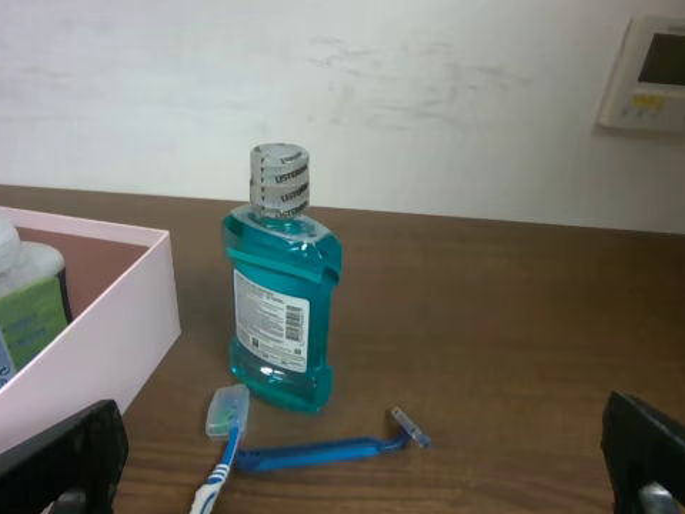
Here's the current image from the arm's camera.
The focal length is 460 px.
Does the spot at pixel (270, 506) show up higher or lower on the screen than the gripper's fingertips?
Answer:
lower
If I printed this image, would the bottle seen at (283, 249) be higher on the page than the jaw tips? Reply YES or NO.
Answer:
YES
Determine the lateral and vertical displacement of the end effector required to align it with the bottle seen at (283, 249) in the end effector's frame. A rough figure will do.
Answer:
left 4 cm / down 3 cm
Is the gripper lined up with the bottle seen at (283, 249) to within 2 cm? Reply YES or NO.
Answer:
NO
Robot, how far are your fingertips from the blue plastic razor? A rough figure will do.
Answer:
20 cm
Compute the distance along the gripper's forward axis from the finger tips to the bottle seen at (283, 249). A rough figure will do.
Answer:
16 cm
